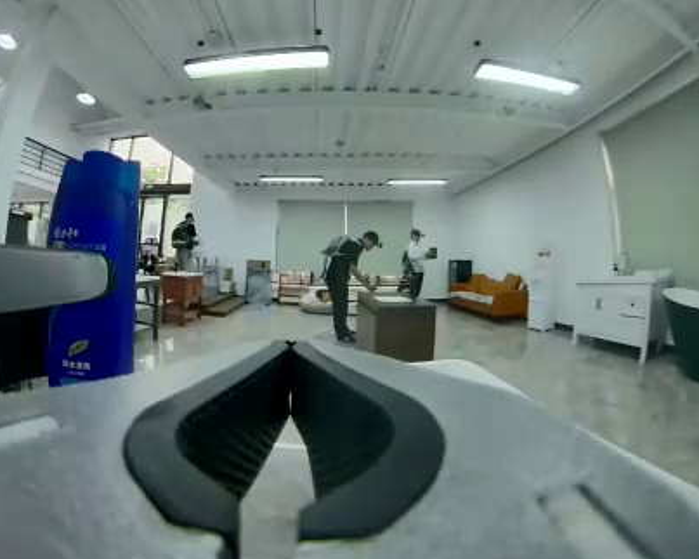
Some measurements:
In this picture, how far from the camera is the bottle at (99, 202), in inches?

4 inches

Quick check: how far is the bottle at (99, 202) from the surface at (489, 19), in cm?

261 centimeters

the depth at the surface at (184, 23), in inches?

43 inches

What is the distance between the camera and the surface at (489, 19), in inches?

53 inches

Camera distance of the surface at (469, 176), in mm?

4864 millimeters

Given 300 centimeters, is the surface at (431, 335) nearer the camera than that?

yes

